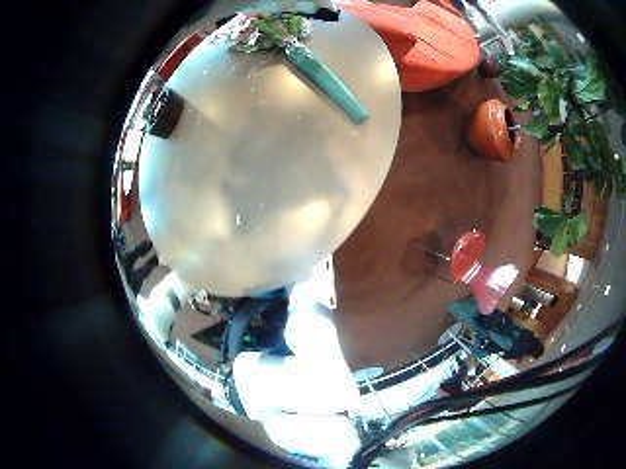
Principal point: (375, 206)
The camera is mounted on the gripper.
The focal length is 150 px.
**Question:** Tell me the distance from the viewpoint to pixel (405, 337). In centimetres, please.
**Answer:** 157.3 centimeters

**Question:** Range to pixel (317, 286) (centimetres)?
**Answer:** 30.7 centimeters

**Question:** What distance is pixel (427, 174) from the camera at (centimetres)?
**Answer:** 130.4 centimeters

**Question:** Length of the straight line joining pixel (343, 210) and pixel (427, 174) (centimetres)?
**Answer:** 118.3 centimeters

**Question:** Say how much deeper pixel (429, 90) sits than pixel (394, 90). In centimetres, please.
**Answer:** 90.6 centimeters

